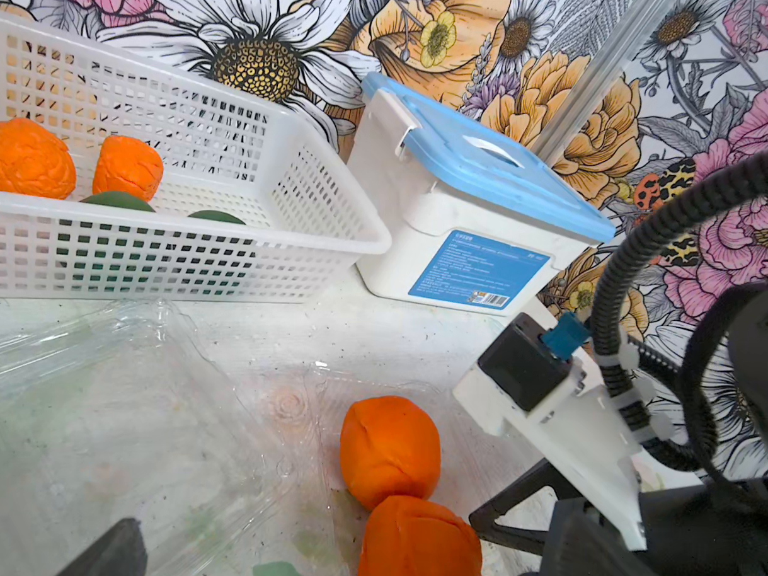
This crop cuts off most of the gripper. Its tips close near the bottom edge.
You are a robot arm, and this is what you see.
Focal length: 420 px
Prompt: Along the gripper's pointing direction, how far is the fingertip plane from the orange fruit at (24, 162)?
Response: Moving straight along its axis, the tool tip reaches the level of the orange fruit at (24, 162) after 27.1 cm.

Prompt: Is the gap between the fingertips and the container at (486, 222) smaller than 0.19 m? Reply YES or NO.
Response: NO.

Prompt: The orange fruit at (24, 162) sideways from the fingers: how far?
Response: I need to move sideways to line up with the orange fruit at (24, 162), and the move is 25.3 cm left.

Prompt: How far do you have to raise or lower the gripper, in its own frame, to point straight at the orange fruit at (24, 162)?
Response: The up/down move of the end effector in its own frame that lines it up with the orange fruit at (24, 162) is 3.2 cm up.

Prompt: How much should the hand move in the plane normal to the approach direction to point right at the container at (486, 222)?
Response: In the gripper's own frame, pointing the fingers straight at the container at (486, 222) calls for a shift of 14.2 cm right and 4.9 cm down.

